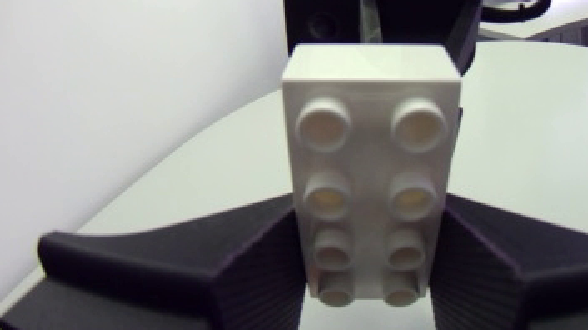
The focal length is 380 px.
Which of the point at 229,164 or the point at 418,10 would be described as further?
the point at 229,164

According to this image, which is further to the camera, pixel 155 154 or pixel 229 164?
pixel 155 154

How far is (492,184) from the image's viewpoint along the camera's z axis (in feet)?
1.24

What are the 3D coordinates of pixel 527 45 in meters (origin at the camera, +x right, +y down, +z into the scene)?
(0.492, -0.242, 0.664)

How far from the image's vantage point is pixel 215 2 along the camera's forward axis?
2.668ft

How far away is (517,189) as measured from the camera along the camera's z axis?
356 millimetres

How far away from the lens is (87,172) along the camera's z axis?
24.09 inches

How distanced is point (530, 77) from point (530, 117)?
0.14 m

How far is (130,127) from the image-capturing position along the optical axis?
68.0 cm

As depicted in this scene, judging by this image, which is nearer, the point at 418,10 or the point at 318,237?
the point at 318,237

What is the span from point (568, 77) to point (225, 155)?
0.61 metres

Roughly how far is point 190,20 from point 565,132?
742 mm

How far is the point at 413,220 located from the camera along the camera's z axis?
0.09 m

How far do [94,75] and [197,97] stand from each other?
0.26 m

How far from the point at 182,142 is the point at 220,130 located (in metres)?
0.09

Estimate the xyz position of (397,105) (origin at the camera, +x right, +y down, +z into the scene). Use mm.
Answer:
(20, -11, 71)

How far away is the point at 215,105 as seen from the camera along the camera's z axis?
0.85 meters

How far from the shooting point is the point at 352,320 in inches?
11.98

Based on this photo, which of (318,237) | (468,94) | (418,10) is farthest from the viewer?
(468,94)

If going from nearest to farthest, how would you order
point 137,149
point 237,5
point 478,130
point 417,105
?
point 417,105, point 478,130, point 137,149, point 237,5

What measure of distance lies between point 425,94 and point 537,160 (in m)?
0.40

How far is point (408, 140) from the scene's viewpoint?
73 millimetres

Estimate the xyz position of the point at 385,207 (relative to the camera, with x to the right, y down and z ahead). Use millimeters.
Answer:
(20, 10, 83)
